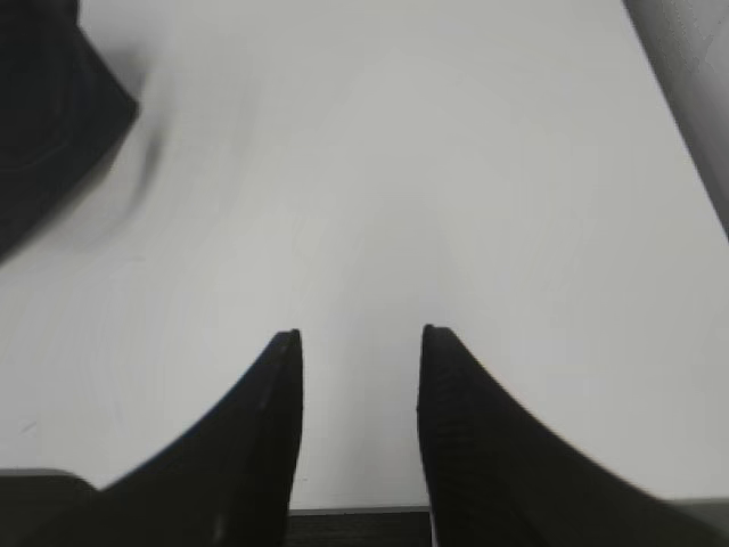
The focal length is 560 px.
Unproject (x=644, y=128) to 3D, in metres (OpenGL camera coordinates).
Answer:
(0.256, 0.115, -0.521)

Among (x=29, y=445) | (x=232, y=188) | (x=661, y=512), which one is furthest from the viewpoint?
(x=232, y=188)

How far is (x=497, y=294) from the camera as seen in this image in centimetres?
41.2

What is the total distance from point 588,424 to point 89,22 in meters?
0.60

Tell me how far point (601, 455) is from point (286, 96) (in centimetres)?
39.7

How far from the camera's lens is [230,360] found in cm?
37.5

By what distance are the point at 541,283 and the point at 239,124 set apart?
295 mm

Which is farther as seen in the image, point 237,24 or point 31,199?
point 237,24

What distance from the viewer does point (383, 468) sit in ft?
1.11

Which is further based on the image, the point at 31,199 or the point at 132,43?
the point at 132,43

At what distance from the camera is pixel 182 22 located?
592mm

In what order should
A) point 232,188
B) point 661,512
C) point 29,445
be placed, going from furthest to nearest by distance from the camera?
point 232,188
point 29,445
point 661,512

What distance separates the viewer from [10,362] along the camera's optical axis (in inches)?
14.51

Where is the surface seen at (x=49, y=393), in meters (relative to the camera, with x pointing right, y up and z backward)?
(-0.202, -0.089, -0.358)

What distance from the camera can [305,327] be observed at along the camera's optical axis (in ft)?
1.28

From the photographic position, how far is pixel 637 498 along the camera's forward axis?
6.9cm

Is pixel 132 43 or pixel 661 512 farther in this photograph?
pixel 132 43

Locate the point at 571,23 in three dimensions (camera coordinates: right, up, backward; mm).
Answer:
(223, 251, -616)

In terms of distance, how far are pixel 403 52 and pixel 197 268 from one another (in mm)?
316

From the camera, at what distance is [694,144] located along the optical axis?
53.7 cm

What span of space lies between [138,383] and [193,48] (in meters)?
0.36

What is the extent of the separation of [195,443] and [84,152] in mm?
408

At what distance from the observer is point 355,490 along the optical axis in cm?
33.1
